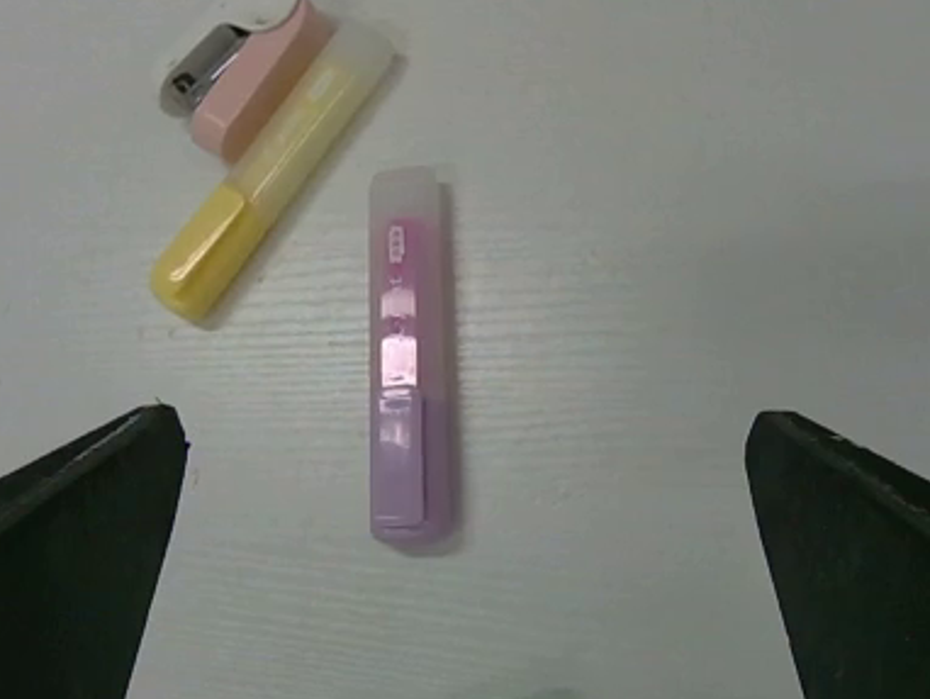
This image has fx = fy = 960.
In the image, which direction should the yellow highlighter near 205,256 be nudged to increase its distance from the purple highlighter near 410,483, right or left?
Left

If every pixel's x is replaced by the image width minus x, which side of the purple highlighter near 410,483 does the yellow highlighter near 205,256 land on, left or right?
Right

